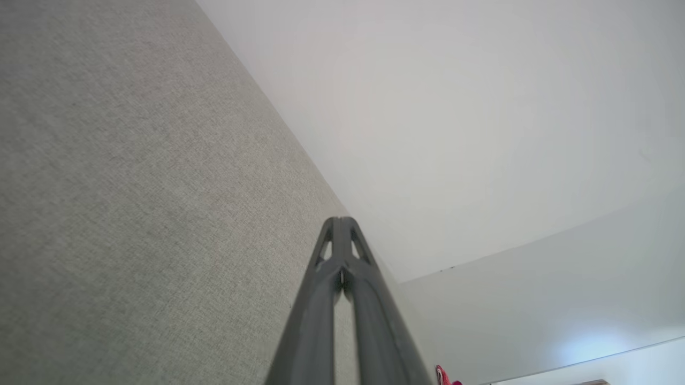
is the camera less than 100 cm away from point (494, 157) Yes
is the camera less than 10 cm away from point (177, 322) No
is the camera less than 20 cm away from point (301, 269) No
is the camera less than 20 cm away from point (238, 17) No
